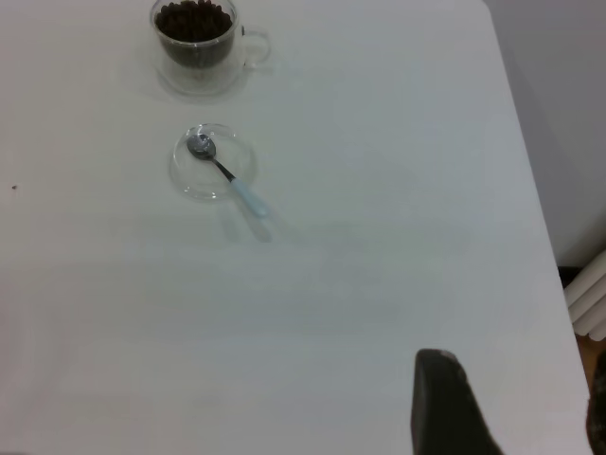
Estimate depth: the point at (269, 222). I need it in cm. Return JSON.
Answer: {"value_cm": 54.0}
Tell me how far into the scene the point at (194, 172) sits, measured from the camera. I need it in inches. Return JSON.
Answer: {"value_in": 22.2}
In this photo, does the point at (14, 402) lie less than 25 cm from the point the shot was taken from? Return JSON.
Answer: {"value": false}
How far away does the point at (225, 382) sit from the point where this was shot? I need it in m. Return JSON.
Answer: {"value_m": 0.461}
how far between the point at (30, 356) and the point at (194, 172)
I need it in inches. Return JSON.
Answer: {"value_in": 8.6}
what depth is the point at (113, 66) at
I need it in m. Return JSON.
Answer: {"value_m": 0.627}
